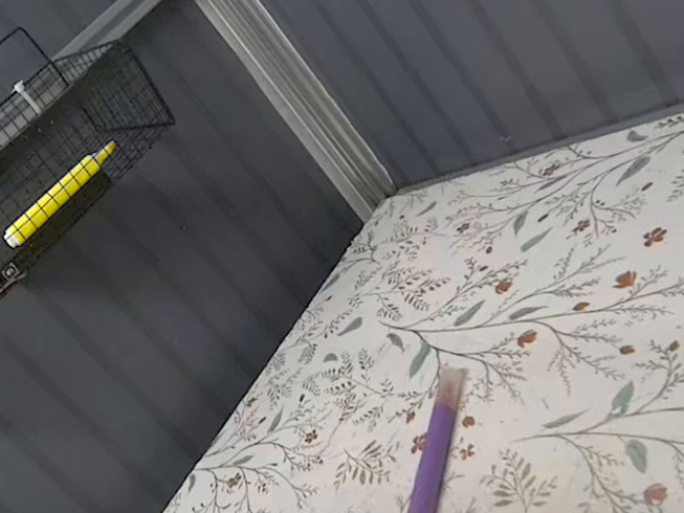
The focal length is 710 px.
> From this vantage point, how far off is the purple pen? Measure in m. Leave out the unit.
0.491
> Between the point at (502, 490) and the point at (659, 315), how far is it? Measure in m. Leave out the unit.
0.143
